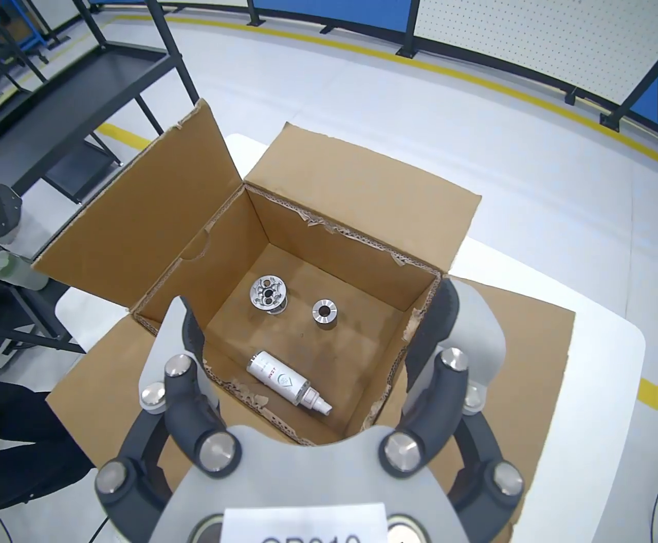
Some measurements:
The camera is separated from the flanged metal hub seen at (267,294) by 40 cm.
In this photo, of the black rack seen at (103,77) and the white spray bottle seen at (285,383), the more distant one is the black rack.
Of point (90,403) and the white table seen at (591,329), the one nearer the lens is point (90,403).
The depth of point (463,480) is 7 cm.
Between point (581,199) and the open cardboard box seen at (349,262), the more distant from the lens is point (581,199).
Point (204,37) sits 200 cm from the camera.
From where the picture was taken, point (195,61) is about 183 cm away.
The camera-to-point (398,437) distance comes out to 6 cm.
